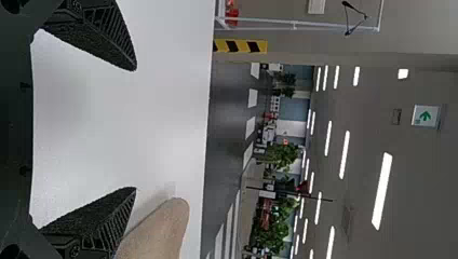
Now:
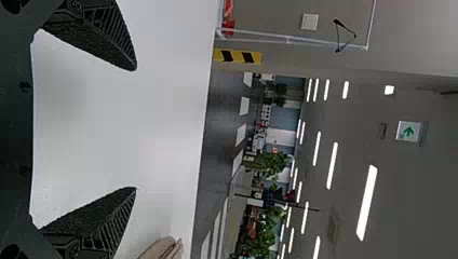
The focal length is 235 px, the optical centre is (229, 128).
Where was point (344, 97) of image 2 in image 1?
[354, 84]
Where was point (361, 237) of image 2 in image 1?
[377, 227]
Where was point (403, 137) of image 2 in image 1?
[419, 122]
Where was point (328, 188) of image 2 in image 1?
[341, 178]
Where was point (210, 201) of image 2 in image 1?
[221, 194]
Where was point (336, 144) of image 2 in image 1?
[348, 132]
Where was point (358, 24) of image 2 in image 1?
[367, 5]
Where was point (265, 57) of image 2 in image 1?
[271, 46]
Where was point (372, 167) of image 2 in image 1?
[386, 155]
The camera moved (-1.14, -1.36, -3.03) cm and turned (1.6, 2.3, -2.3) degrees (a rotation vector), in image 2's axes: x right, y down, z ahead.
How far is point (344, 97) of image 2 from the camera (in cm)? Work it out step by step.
Match in image 1: (354, 84)
Lens distortion: small
Corrected for the turn = (354, 84) rotated by (-1.6, -2.3, 2.3) degrees = (343, 96)
Disparity in x = 343 - 344 = -1 px, too small to triangulate
Depth by eye ≈ 605.7 cm
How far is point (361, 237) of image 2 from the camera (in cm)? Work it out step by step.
Match in image 1: (377, 227)
Lens distortion: small
Corrected for the turn = (377, 227) rotated by (-1.6, -2.3, 2.3) degrees = (362, 238)
Disparity in x = 362 - 361 = 1 px, too small to triangulate
Depth by eye ≈ 379.4 cm
